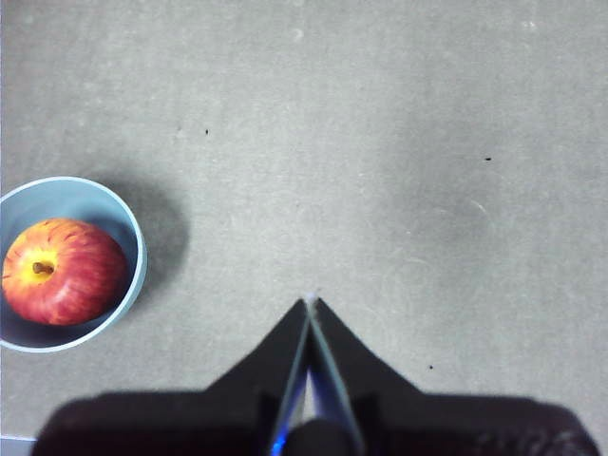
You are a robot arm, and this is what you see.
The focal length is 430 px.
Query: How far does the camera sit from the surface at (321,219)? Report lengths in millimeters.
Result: 361 mm.
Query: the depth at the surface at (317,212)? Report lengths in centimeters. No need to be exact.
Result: 36 cm.
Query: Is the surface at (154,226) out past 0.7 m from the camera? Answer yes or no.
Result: No.
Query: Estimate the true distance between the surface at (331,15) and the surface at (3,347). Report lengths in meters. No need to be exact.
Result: 0.40 m.
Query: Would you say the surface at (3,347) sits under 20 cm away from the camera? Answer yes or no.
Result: No.
